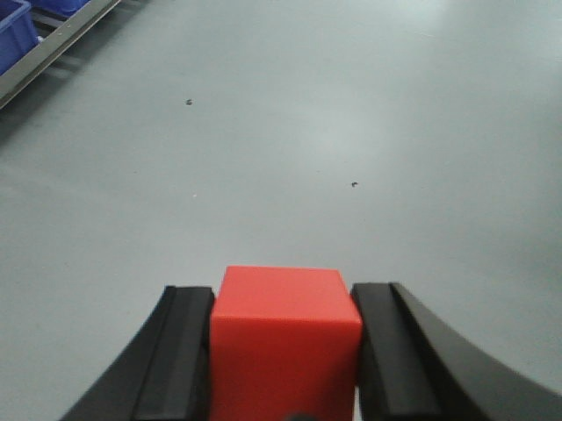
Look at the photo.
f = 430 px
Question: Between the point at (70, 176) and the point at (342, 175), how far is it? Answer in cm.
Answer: 85.3 centimetres

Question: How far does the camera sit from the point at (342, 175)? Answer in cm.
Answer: 139.9 centimetres

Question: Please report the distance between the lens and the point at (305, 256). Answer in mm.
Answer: 1233 millimetres

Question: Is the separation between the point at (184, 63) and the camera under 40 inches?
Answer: no

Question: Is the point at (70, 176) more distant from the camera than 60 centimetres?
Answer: yes

